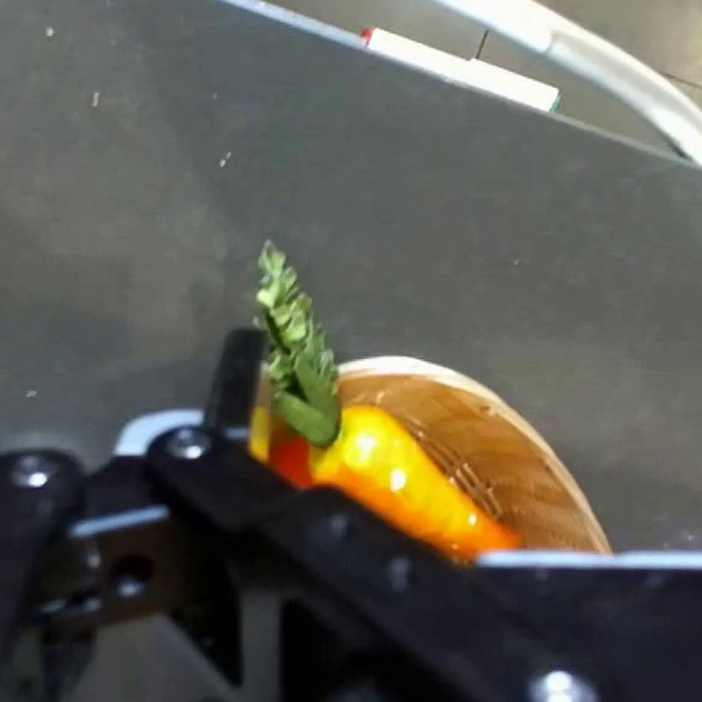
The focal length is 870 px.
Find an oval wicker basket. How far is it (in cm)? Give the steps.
Location: (480, 439)
Endpoints: (368, 358), (609, 550)
Apparent size = sqrt((609 - 368)**2 + (550 - 358)**2) = 308 px
True size ~ 13.6 cm
Depth = focal length * true size / apparent size = 870 * 13.6 / 308 = 38.4 cm
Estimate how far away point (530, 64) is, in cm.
47.1
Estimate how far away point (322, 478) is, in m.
0.342
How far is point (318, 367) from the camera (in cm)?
33.2
